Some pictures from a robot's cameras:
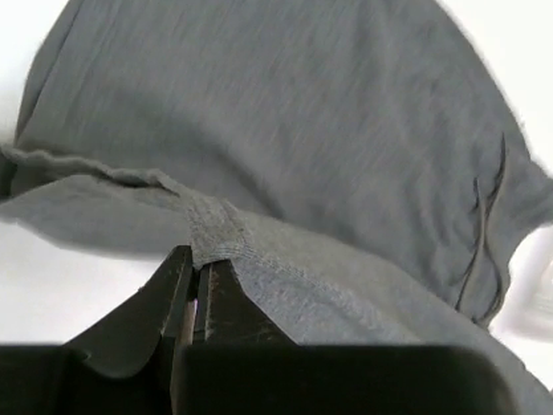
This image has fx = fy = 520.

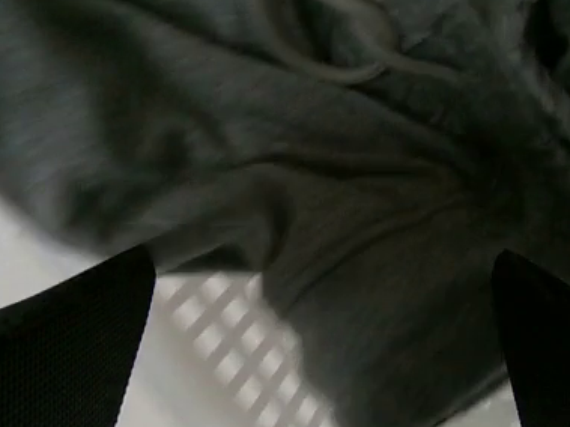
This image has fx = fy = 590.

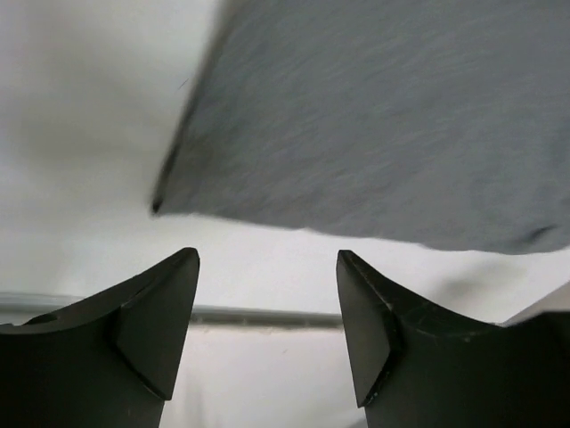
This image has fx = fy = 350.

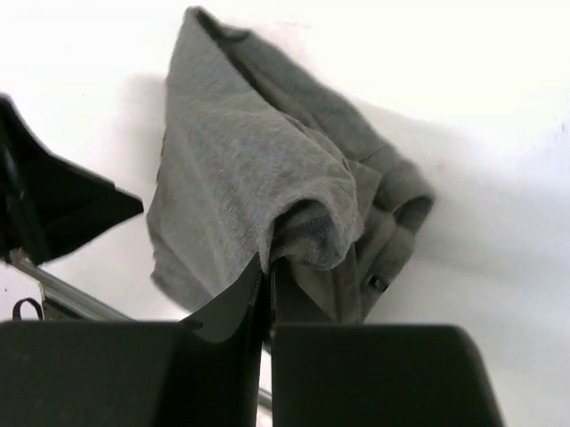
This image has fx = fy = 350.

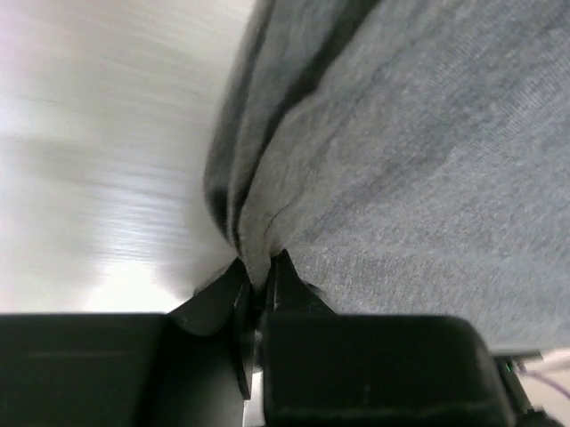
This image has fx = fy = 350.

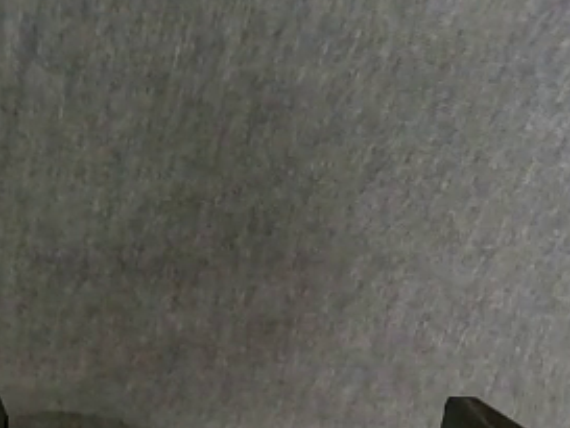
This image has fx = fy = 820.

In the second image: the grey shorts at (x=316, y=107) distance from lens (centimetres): 17
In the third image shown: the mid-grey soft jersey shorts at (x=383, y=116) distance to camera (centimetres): 22
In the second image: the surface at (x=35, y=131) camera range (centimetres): 15
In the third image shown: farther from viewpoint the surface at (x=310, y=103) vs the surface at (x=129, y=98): surface at (x=310, y=103)
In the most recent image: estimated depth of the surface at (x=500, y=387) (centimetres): 24
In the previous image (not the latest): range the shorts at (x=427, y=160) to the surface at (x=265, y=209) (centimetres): 6
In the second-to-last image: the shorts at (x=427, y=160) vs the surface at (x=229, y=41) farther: shorts at (x=427, y=160)
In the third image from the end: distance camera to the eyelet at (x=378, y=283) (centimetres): 26
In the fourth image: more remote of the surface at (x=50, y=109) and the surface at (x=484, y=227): surface at (x=50, y=109)
